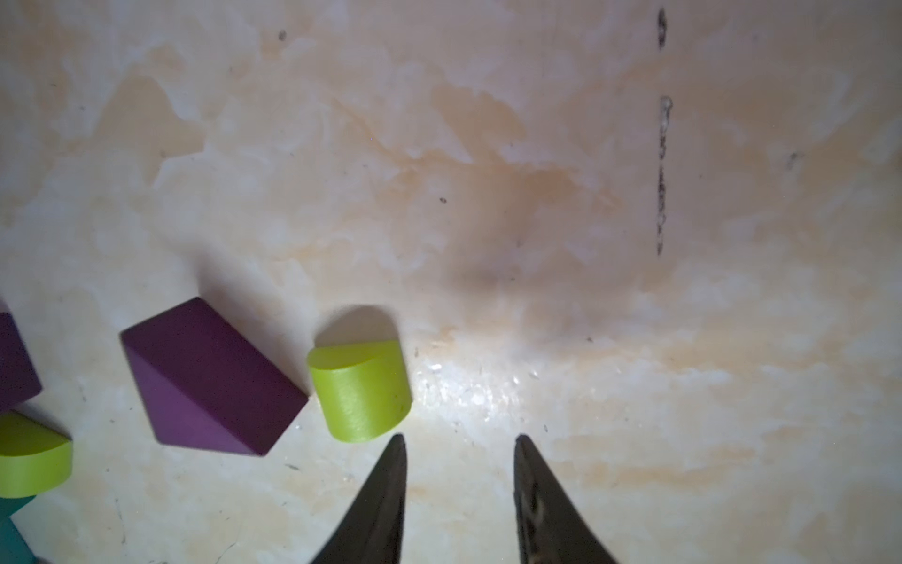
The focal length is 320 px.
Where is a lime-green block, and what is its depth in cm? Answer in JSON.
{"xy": [358, 374], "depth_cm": 10.7}
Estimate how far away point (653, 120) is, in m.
0.089
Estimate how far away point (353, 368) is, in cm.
10.6
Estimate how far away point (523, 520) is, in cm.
8.8
